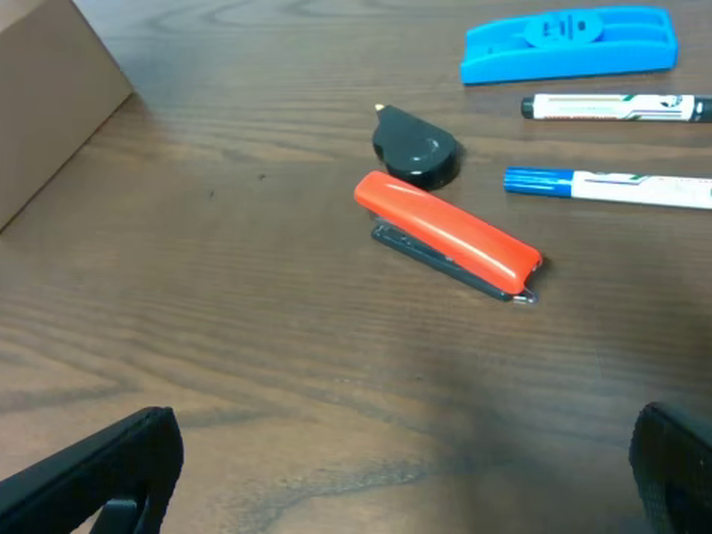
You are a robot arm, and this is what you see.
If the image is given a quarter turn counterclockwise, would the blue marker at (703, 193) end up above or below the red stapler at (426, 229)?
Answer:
Above.
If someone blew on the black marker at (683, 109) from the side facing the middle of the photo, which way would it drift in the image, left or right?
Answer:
Right.
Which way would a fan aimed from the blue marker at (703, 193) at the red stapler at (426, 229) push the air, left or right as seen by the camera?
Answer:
Left.
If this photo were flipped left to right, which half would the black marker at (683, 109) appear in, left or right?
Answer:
Left.
